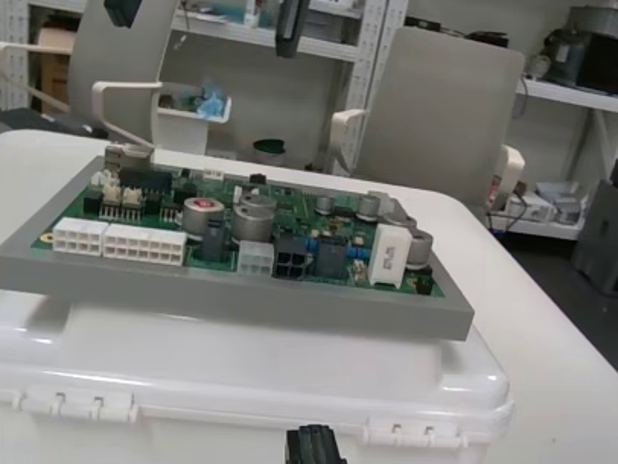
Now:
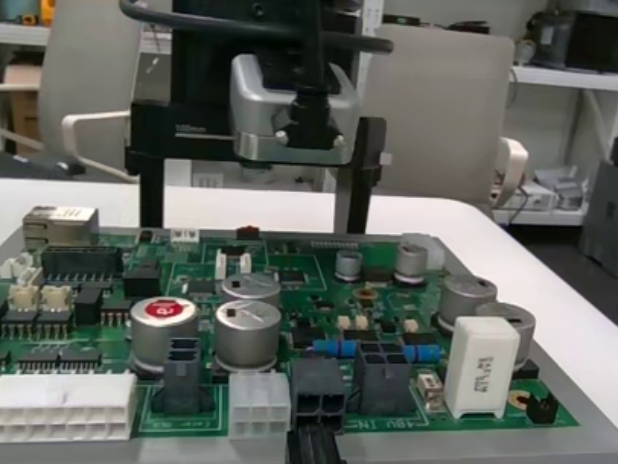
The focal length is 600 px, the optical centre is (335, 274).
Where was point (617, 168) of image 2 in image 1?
[615, 188]
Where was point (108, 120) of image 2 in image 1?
[136, 91]
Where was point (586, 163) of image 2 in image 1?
[587, 180]
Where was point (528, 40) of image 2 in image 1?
[544, 56]
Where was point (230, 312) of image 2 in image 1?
[244, 210]
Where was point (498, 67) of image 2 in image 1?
[507, 78]
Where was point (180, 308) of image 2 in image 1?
[213, 204]
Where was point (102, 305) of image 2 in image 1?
[161, 204]
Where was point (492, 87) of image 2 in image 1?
[499, 97]
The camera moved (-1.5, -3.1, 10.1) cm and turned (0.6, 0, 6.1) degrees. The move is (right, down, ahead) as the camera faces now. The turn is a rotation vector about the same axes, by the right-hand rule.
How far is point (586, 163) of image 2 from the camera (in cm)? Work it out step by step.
Same point in image 1: (587, 180)
Lens distortion: small
Without the rotation = (587, 180) rotated by (-0.6, 0, -6.1) degrees = (575, 160)
Shift in x = 575 - 586 = -11 px
Pixels from centre = 575 - 335 = 240 px
Depth = (focal length · move right - pixels from centre · move ahead) / shift = (600 · (-1.5) - 240 · 10.1) / (-11) = (-900 - 2424) / (-11) = -3324 / (-11) = 302.2 cm
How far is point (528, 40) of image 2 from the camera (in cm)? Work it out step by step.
Same point in image 1: (544, 56)
Lens distortion: small
Without the rotation = (544, 56) rotated by (-0.6, 0, -6.1) degrees = (519, 42)
Shift in x = 519 - 528 = -9 px, too small to triangulate
Depth by eye ≈ 284.7 cm
